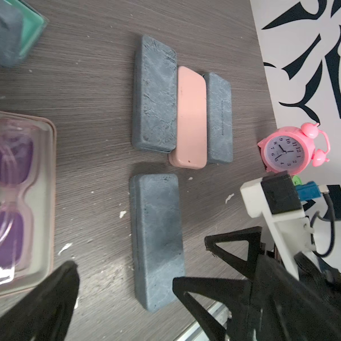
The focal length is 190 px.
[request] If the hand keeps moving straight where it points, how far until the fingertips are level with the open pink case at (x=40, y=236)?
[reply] Roughly 8.9 cm.
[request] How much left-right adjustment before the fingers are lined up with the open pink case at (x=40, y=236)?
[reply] Probably 13.5 cm to the left.
